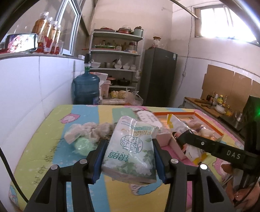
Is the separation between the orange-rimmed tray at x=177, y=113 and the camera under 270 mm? nope
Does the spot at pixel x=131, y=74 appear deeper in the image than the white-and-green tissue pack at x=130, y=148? yep
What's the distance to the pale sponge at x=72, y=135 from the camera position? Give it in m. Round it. 0.20
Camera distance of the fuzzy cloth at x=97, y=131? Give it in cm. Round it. 27
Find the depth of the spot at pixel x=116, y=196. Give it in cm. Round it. 13
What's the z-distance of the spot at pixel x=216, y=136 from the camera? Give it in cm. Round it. 34
